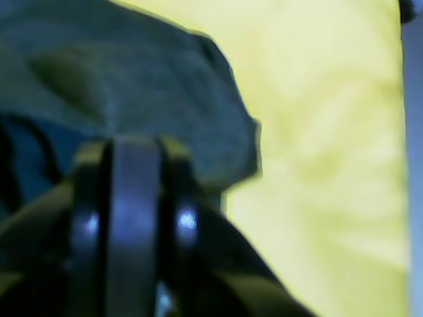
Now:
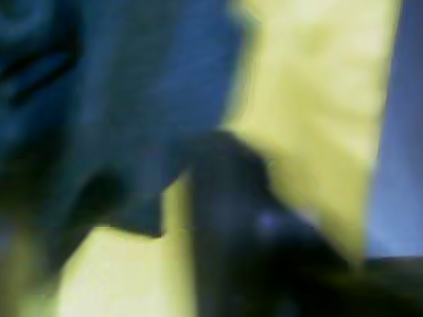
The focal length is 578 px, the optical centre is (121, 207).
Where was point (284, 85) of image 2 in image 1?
[302, 217]
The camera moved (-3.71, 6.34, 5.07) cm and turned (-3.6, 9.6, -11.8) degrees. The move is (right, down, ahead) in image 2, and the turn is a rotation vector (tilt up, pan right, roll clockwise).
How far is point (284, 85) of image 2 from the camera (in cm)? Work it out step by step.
Match in image 1: (302, 217)
Lens distortion: small
With the camera's turn undone = (302, 217) rotated by (3.6, -9.6, 11.8) degrees = (199, 207)
Parallax in y = 207 - 85 = 122 px
Pixels from centre = 207 - 207 = 0 px
Depth = (focal length * move down - pixels from centre * move ahead) / parallax = (578 * 6.34 - 0 * 5.07) / 122 = (3664.52 - 0) / 122 = 3664.52 / 122 = 30.0 cm
